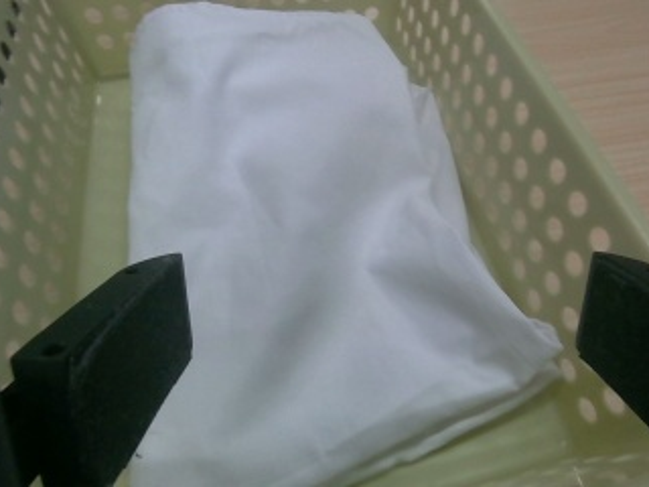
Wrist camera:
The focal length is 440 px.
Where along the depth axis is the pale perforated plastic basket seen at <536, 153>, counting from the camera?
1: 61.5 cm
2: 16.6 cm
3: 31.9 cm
2
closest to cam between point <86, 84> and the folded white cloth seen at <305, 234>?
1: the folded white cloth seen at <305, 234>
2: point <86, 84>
1
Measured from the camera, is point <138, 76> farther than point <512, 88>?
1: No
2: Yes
2
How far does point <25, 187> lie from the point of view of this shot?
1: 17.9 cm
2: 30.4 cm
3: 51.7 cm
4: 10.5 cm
1
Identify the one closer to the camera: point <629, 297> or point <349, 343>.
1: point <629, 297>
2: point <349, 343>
1
